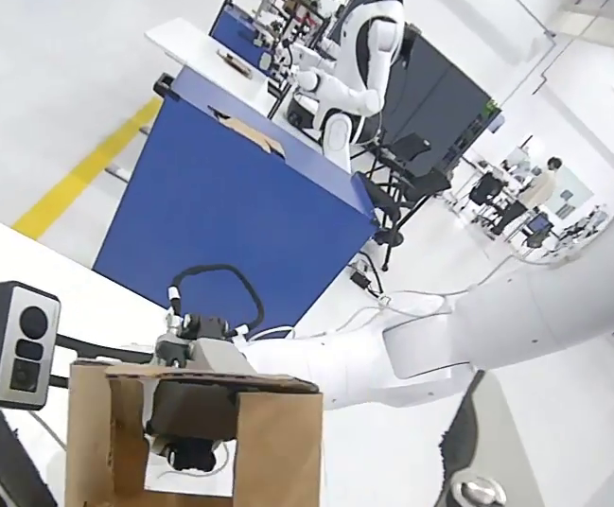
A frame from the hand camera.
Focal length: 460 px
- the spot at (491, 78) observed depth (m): 6.66
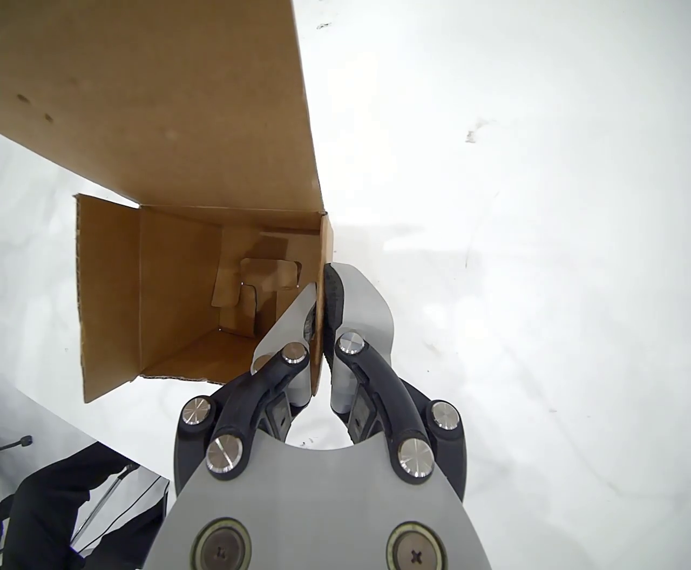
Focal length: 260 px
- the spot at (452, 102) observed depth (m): 0.19
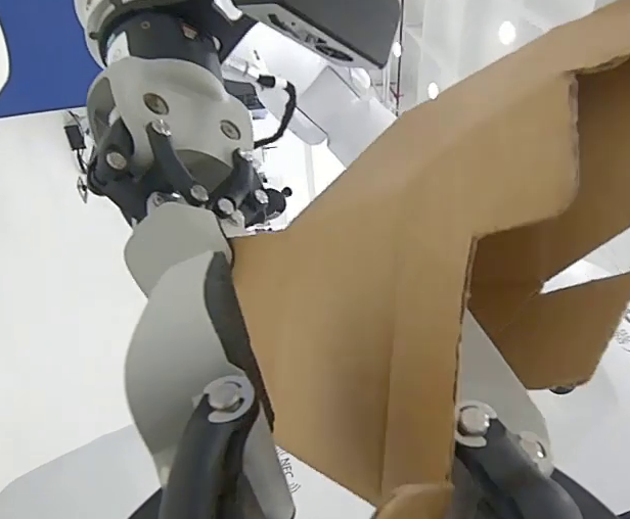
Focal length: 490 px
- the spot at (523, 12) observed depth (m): 5.43
